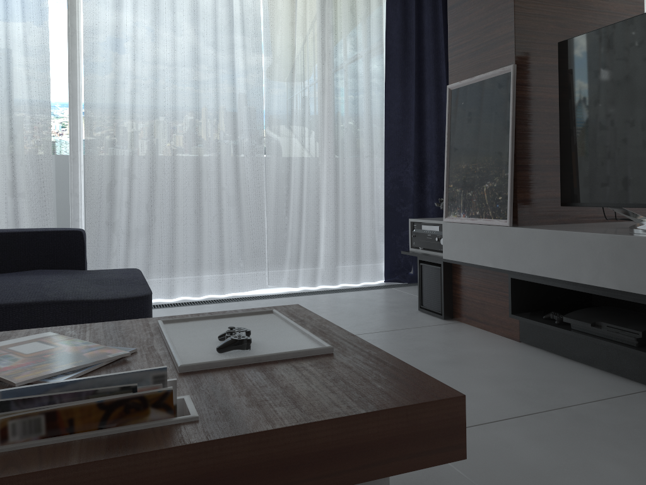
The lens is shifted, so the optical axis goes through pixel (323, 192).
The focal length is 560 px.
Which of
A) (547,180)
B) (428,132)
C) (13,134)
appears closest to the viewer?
(547,180)

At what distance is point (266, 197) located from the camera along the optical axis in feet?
12.3

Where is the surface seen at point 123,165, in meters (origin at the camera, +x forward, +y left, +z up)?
(3.44, 1.23, 0.17)

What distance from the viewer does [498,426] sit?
1.56 metres

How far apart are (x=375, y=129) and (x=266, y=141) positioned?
853 mm

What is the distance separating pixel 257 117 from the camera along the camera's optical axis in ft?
12.2

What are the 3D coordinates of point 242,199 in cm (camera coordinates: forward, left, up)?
(367, 53, -5)

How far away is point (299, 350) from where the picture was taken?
3.58 feet

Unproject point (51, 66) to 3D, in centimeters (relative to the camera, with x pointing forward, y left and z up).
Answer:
(341, 166, 77)

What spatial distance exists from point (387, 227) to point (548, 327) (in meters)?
1.96

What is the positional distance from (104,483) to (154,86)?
3.05m

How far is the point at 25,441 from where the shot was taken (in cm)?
72

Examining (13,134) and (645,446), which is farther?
(13,134)

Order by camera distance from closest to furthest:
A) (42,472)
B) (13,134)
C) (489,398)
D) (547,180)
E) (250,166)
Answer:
(42,472) → (489,398) → (547,180) → (13,134) → (250,166)

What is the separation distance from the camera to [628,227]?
2.23 meters

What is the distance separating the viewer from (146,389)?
0.80 m

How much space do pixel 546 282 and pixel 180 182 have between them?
7.51 ft

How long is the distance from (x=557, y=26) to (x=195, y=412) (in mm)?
2368

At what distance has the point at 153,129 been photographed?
3.45 m

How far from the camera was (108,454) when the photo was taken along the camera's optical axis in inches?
27.1

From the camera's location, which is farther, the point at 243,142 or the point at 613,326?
the point at 243,142

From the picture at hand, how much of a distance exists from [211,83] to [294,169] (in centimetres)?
80

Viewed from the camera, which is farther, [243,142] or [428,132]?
[428,132]
